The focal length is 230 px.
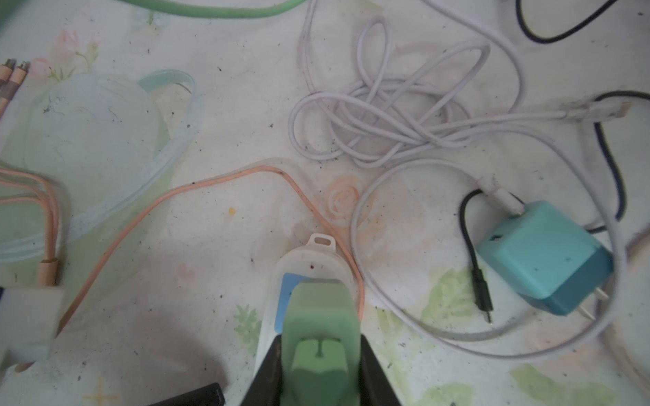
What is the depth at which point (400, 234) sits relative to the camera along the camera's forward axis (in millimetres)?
158

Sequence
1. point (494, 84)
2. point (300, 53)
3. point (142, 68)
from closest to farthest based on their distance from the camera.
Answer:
1. point (494, 84)
2. point (300, 53)
3. point (142, 68)

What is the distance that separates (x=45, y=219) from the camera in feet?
0.663

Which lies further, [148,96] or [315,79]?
[148,96]

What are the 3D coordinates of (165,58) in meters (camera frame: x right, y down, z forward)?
(-0.139, -0.117, 0.205)

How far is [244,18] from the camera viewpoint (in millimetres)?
198

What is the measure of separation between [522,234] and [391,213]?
0.228 ft

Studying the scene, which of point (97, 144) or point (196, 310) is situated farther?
point (97, 144)

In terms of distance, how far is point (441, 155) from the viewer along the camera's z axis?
16.1 centimetres

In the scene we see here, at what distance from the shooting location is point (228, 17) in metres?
0.200

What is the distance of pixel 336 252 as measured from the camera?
16.3 cm

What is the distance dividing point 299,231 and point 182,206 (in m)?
0.100

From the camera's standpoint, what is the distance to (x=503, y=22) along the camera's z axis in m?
0.167

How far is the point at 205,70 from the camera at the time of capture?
0.197 metres

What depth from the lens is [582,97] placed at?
15.4 cm

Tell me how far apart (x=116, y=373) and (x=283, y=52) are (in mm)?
276

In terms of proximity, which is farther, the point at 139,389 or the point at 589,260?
the point at 139,389

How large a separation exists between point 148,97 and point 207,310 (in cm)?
17.8

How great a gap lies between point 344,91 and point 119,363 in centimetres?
26.7

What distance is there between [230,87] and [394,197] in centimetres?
15.4

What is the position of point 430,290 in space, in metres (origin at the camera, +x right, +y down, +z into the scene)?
(0.069, 0.055, 0.152)

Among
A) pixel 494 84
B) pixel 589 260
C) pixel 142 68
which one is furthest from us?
pixel 142 68

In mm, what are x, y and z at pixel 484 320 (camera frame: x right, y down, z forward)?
(101, 70, 144)
